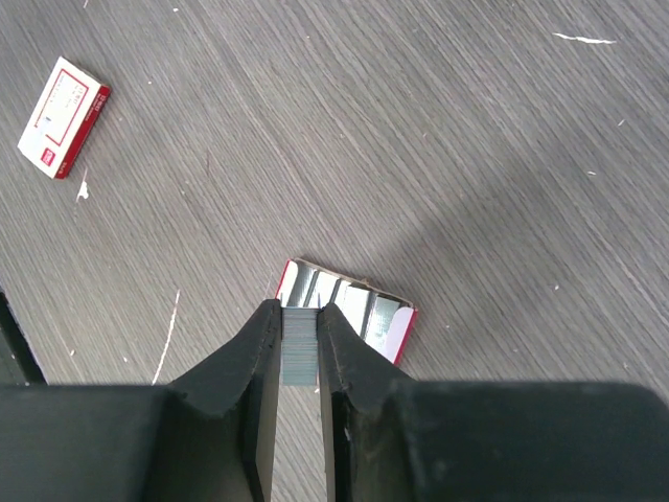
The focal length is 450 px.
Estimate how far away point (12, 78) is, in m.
0.312
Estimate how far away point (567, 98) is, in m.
0.206
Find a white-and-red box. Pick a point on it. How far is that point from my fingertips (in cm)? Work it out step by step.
Where the fingertips would meet: pixel (297, 311), depth ~ 14.9 cm
White-and-red box: pixel (76, 93), depth ~ 27.9 cm
Ahead = object depth - fingertip depth = 27.9 - 14.9 = 13.0 cm
Right of the fingertips ~ -14.0 cm
Down from the fingertips ~ -11.9 cm
Distance = sqrt(ahead**2 + right**2 + down**2) = sqrt(13.0**2 + (-14.0)**2 + (-11.9)**2) = 22.5 cm
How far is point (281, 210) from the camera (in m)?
0.251
